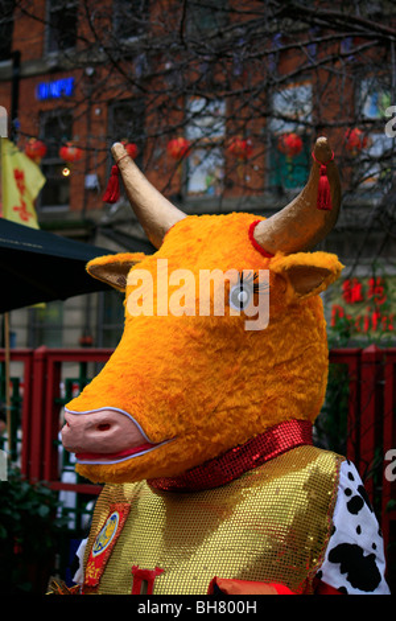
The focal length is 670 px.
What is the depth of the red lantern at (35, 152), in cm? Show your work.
Endpoints: (25, 143), (44, 156)
Actual size: about 25.4 cm
Size in pixels = sqrt((44 - 25)^2 + (156 - 143)^2) = 23 px
Distance = focal length * actual size / size in pixels = 670 * 25.4 / 23 = 739.9 cm
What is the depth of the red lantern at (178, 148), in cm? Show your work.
Endpoints: (166, 146), (190, 146)
Actual size: about 21.8 cm
Size in pixels = 190 - 166 = 24 px
Distance = focal length * actual size / size in pixels = 670 * 21.8 / 24 = 608.6 cm
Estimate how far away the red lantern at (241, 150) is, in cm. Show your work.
Endpoints: (227, 148), (253, 148)
Actual size: about 22.5 cm
Size in pixels = 253 - 227 = 26 px
Distance = focal length * actual size / size in pixels = 670 * 22.5 / 26 = 579.8 cm
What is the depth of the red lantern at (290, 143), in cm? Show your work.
Endpoints: (291, 132), (291, 158)
Actual size: about 22.5 cm
Size in pixels = 158 - 132 = 26 px
Distance = focal length * actual size / size in pixels = 670 * 22.5 / 26 = 579.8 cm
